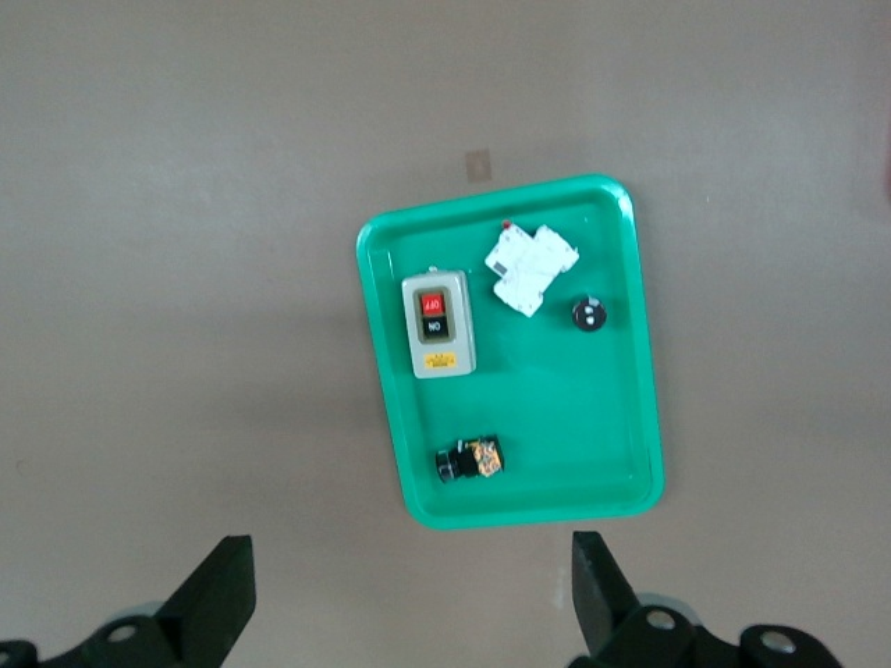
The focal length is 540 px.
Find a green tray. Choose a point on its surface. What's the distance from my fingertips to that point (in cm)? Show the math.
Where the fingertips would meet: pixel (416, 543), depth ≈ 16.4 cm
Green tray: pixel (564, 393), depth ≈ 53.9 cm
Ahead = object depth - fingertip depth = 53.9 - 16.4 = 37.5 cm
Right of the fingertips ≈ 12.5 cm
Down from the fingertips ≈ -0.9 cm
Straight-line distance = sqrt(ahead^2 + right^2 + down^2) = sqrt(37.5^2 + 12.5^2 + (-0.9)^2) = 39.5 cm
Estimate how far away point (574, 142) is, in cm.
49.4
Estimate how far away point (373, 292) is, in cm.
52.5
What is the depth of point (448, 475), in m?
0.555
